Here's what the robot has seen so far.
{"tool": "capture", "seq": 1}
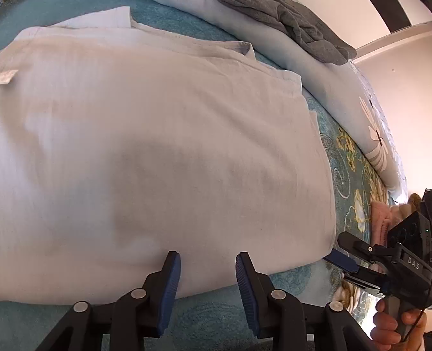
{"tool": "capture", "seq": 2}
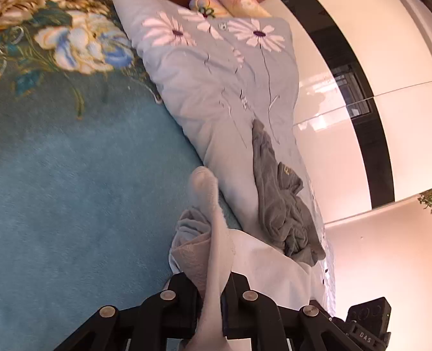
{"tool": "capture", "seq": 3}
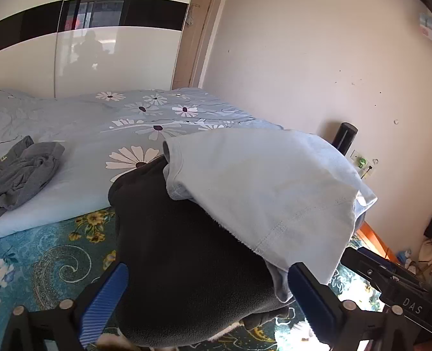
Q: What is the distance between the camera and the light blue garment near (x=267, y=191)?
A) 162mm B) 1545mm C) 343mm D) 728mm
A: A
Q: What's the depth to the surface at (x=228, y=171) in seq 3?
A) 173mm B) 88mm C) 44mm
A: A
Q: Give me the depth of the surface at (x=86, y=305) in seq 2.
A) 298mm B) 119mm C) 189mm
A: B
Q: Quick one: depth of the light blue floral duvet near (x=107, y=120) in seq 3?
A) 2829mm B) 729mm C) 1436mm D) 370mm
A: B
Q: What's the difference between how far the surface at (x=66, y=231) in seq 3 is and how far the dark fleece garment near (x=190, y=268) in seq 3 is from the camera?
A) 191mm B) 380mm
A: A
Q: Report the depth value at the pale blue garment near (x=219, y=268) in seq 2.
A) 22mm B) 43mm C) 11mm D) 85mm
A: D
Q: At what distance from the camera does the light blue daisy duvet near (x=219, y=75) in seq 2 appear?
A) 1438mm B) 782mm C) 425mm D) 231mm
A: C
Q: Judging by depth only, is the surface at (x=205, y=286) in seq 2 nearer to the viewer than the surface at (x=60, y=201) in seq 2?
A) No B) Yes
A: B
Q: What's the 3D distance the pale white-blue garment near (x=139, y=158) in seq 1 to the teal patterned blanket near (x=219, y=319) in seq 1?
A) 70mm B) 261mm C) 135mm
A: C
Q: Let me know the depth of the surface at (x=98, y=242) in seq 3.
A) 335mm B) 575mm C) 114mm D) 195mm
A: A
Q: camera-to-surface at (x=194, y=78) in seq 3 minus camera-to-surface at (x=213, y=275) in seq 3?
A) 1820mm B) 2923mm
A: B
